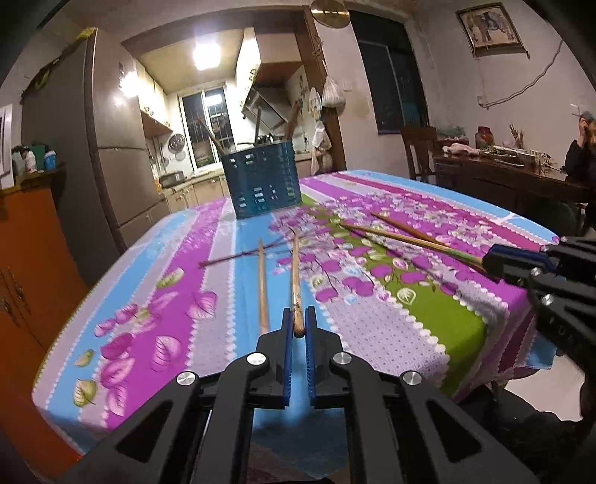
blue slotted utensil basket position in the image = (x=261, y=179)
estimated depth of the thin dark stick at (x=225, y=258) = 0.309 m
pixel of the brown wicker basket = not found
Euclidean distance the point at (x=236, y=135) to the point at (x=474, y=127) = 3.325 m
